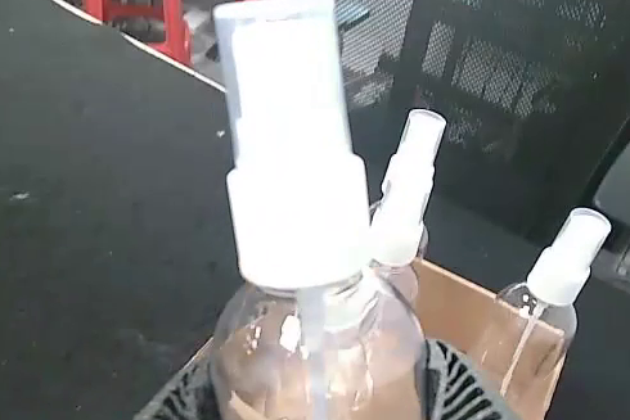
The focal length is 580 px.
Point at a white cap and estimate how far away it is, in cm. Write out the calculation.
Position in the image: (559, 274)
Edges: (544, 300), (596, 212)
Size in pixels = sqrt((596 - 544)^2 + (300 - 212)^2) = 102 px
Physical size ≈ 4.5 cm
Depth = focal length * physical size / size in pixels = 580 * 4.5 / 102 = 25.6 cm
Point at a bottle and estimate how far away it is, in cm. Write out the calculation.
Position in the image: (526, 339)
Edges: (496, 296), (576, 325)
Size in pixels = sqrt((576 - 496)^2 + (325 - 296)^2) = 85 px
Physical size ≈ 4.0 cm
Depth = focal length * physical size / size in pixels = 580 * 4.0 / 85 = 27.3 cm
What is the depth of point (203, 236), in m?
0.41
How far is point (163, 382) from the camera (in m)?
0.32
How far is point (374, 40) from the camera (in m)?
0.66
